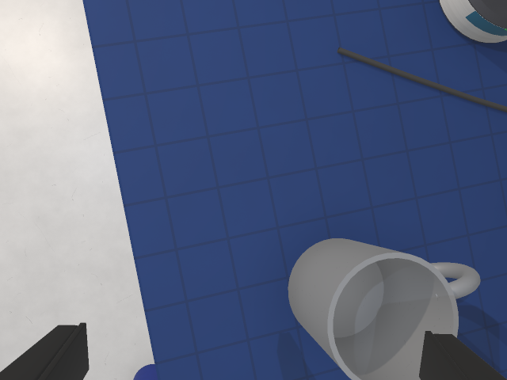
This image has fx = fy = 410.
Please find the distance between the mug and the gripper's fingertips.
(A) 16.9 inches
(B) 8.9 inches
B
Point (93,15) is the target. How far do I shift sideways and vertically to align?
(A) left 4.2 inches, then down 4.5 inches
(B) right 4.2 inches, then up 4.5 inches
(C) right 4.2 inches, then down 4.5 inches
(D) left 4.2 inches, then up 4.5 inches
D
tool tip to point (445,138), distance please
(A) 10.9 inches
(B) 7.0 inches
(C) 17.0 inches
A
Is point (274,328) left or right of the robot hand?
(A) right
(B) left
A
